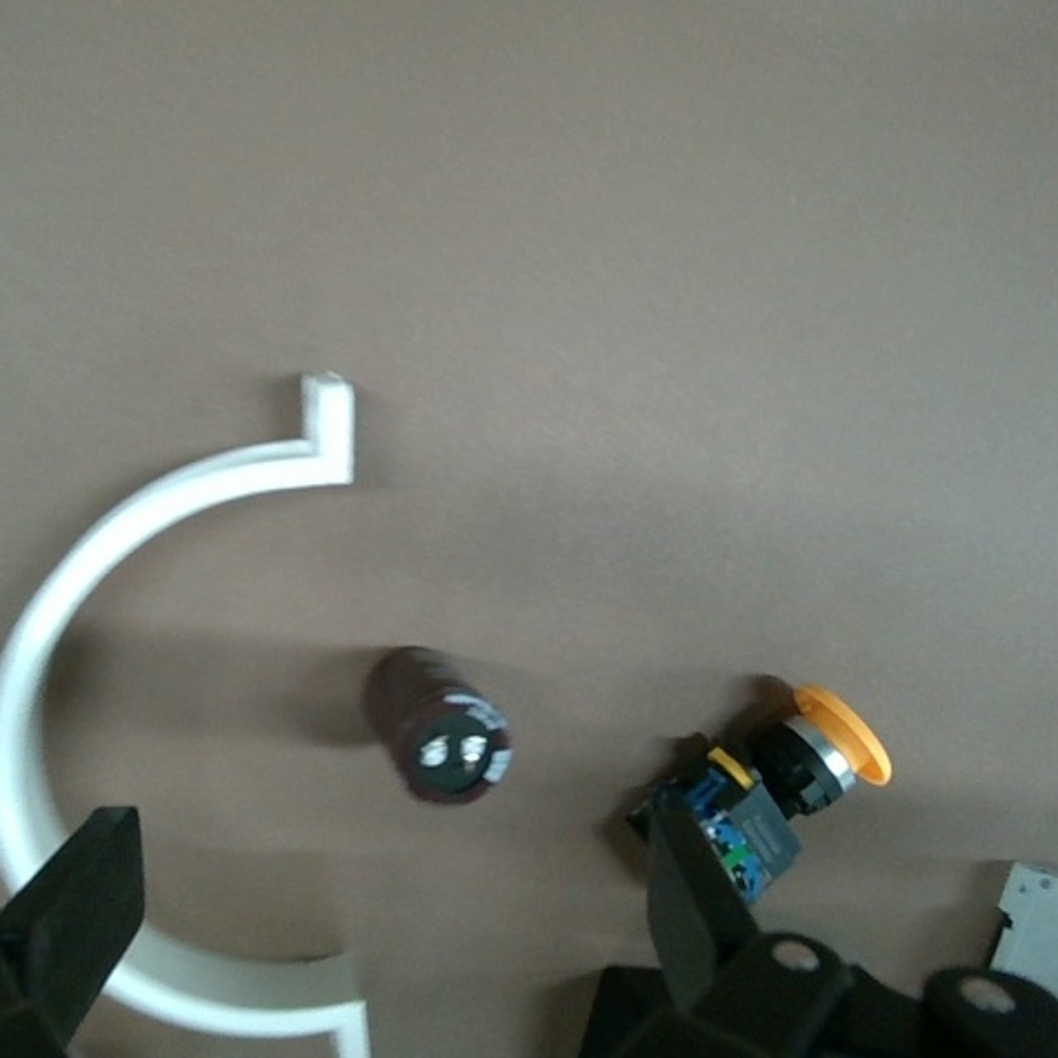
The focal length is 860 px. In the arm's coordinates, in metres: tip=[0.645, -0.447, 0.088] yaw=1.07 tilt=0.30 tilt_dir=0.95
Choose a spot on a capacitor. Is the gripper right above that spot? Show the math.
Capacitor: at (443, 725)
Going straight down, the gripper lands at: (325, 715)
Offset right in the picture ≈ 0.022 m
Offset up in the picture ≈ 0.011 m
Picture right, in the arm's axes = (cos(yaw), sin(yaw)) = (cos(1.07), sin(1.07)) = (0.480, 0.877)
Picture up, in the arm's axes = (-sin(yaw), cos(yaw)) = (-0.877, 0.480)
Move = offset right × picture right + offset up × picture up = 0.022 × (0.480, 0.877) + 0.011 × (-0.877, 0.480) = (0.001, 0.025) m
Goal = tip + move = (0.645, -0.447) + (0.001, 0.025) = (0.646, -0.422) m
Distance to move = √(0.001² + 0.025²) = 0.025 m
Lined up (within 0.02 m)? 0.025 ≥ 0.02, so no
